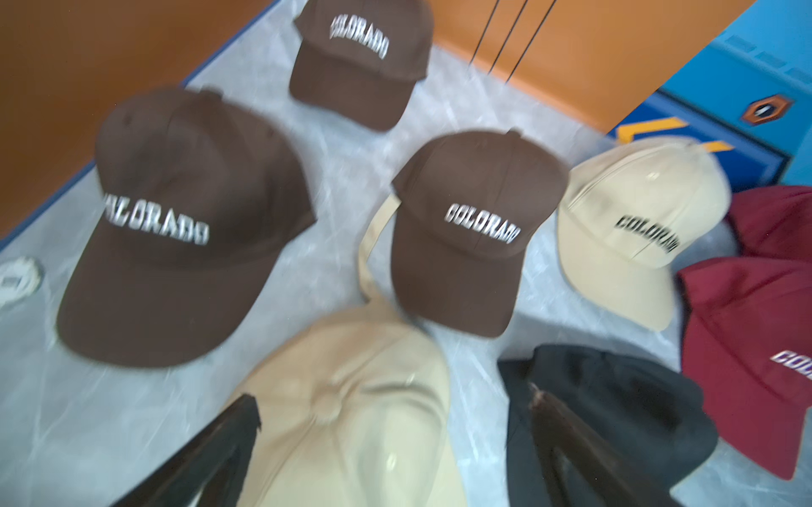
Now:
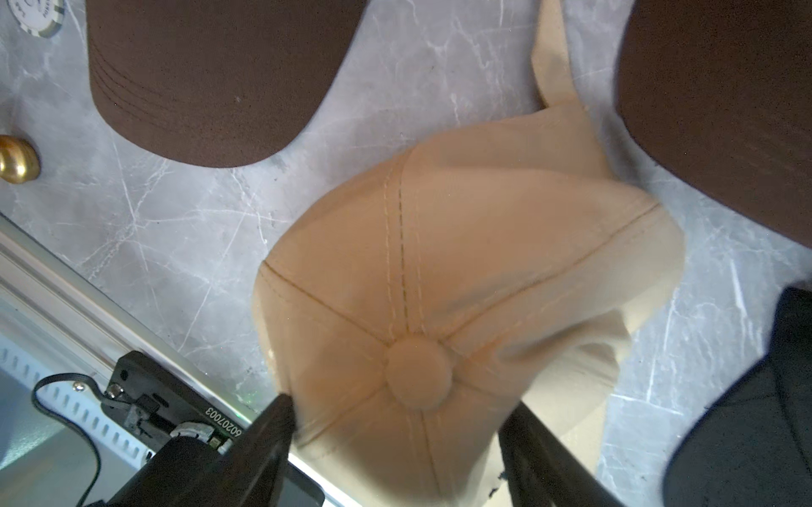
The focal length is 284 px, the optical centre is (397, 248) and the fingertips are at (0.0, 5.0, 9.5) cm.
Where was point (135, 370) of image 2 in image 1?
out of view
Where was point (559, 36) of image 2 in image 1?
[368, 272]
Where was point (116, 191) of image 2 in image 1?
[25, 422]
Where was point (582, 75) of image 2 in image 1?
[381, 286]
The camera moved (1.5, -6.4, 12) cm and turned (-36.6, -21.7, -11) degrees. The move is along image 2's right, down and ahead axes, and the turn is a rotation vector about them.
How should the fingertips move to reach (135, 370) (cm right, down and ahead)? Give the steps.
In image 1: out of view, so can't triangulate
Depth by eye ≈ 22.5 cm
Right of the camera ≈ -20.8 cm
Down from the camera ≈ 9.1 cm
Offset = (right, down, depth) - fingertips = (-20.8, 9.1, 22.5) - (0.0, 5.0, 9.5) = (-20.8, 4.1, 13.0) cm
Between the fingers? no
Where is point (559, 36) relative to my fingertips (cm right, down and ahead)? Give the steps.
In image 1: (368, 272)
Lens distortion: small
With the camera's turn undone = (368, 272) rotated by (36.6, 21.7, 11) degrees = (502, 72)
Disparity in x = 502 - 559 = -57 px
Pixels from centre = 502 - 397 = 105 px
Depth = (focal length × move right - pixels from centre × move ahead) / disparity = (284 × 1.5 - 105 × 12) / (-57) = (426 - 1260) / (-57) = -834 / (-57) = 14.6 cm
Right of the camera ≈ 8.4 cm
Down from the camera ≈ -10.3 cm
Offset = (right, down, depth) - fingertips = (8.4, -10.3, 14.6) - (0.0, 5.0, 9.5) = (8.4, -15.3, 5.1) cm
Between the fingers? no
